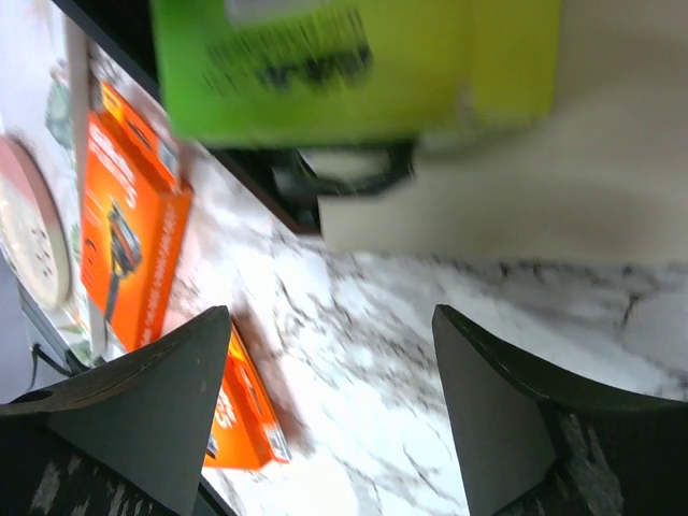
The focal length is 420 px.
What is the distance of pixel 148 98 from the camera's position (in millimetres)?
283

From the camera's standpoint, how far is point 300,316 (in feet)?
0.786

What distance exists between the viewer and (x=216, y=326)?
5.23 inches

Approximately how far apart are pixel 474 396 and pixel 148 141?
0.824 ft

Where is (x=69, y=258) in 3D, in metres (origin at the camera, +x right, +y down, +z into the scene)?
(-0.303, -0.002, 0.455)

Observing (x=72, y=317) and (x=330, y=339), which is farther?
(x=72, y=317)

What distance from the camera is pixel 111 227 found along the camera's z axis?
1.050ft

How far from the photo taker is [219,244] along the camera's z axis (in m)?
0.274

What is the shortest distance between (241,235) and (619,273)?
0.643 feet

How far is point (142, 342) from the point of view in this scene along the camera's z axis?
1.151 ft

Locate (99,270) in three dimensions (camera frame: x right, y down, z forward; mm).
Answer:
(-211, 9, 357)

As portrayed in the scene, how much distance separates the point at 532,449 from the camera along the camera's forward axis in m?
0.072

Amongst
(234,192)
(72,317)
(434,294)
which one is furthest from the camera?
(72,317)

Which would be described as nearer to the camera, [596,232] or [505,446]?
[505,446]

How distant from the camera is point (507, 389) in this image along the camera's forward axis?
8.1 centimetres

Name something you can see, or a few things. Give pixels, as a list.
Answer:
- green pack (355, 65)

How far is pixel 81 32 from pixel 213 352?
0.310m

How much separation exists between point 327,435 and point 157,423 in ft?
0.579
